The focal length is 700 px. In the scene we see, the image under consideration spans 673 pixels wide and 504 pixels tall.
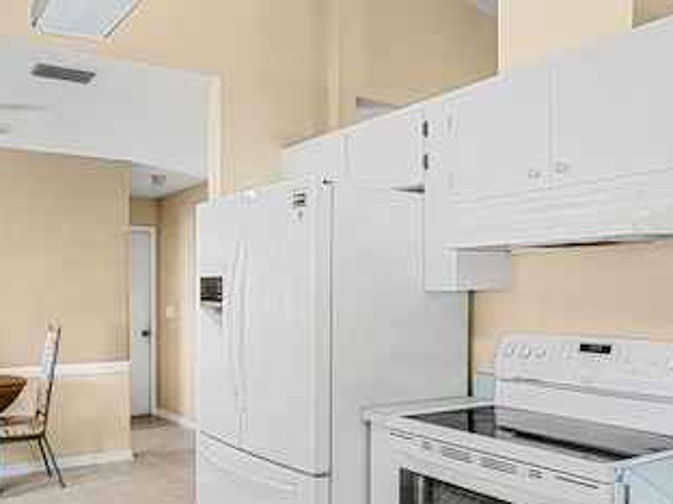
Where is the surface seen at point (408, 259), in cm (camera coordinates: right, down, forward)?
(27, 3, 295)

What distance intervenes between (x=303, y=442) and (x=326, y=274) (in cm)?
65

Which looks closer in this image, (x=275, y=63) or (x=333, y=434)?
(x=333, y=434)

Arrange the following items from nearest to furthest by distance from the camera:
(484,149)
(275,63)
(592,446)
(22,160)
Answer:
(592,446) → (484,149) → (275,63) → (22,160)

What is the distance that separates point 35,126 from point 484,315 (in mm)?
2967

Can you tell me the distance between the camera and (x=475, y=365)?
3.14 meters

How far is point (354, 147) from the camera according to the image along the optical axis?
10.9 ft

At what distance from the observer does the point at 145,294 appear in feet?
23.7

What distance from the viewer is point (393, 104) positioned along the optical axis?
13.4 ft

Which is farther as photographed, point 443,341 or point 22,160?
point 22,160

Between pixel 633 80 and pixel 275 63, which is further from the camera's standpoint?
pixel 275 63

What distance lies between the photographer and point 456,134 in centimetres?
280

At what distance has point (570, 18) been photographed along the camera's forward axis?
104 inches

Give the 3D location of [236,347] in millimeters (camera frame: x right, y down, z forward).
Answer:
(-436, 415, 2995)

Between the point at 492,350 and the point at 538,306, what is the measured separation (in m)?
0.29

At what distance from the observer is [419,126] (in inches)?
117

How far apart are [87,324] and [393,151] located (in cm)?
327

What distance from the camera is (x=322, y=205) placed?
271 centimetres

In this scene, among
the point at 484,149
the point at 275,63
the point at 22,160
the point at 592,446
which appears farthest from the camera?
the point at 22,160

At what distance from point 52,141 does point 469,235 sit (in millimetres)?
3192

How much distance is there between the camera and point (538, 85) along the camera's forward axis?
2498 mm

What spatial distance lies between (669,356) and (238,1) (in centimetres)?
252

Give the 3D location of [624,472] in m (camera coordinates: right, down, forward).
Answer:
(0.72, 0.58, 1.97)
